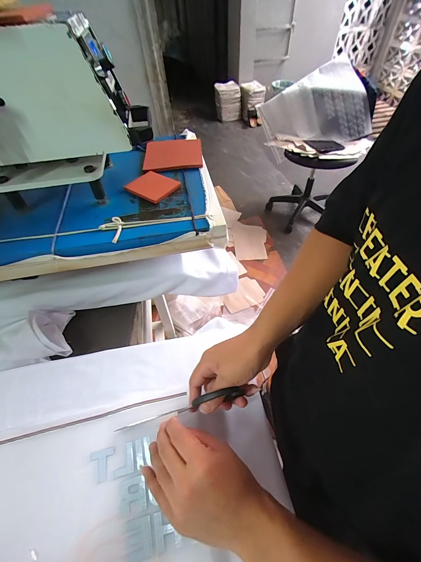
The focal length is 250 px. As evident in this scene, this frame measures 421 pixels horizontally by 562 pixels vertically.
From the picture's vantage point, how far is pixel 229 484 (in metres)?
0.25

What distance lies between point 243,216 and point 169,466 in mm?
1962

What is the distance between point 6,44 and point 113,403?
0.50 m

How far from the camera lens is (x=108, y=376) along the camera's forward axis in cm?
39.9

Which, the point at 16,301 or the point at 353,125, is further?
the point at 353,125

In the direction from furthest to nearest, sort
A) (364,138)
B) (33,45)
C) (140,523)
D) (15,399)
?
(364,138), (15,399), (33,45), (140,523)

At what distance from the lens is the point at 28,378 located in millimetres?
401

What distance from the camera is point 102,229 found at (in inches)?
17.87

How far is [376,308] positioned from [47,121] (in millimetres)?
508

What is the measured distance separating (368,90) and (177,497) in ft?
6.73

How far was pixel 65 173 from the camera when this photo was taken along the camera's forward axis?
45.4cm

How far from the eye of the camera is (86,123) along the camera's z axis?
15.62 inches

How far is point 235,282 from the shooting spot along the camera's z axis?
0.58 meters

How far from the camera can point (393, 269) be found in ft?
0.65

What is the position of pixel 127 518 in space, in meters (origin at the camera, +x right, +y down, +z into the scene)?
(-0.099, 0.283, 0.301)

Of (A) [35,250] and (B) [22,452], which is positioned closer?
(B) [22,452]

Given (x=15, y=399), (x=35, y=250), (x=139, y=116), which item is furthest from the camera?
(x=139, y=116)

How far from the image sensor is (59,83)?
14.20 inches

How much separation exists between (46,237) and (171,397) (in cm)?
35.0

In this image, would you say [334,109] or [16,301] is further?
[334,109]

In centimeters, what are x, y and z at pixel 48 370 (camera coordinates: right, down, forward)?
(-26.1, 14.5, 40.6)

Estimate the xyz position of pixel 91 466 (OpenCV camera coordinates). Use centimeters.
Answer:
(-15.7, 24.5, 33.5)

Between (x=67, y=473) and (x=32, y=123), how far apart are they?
50.9cm
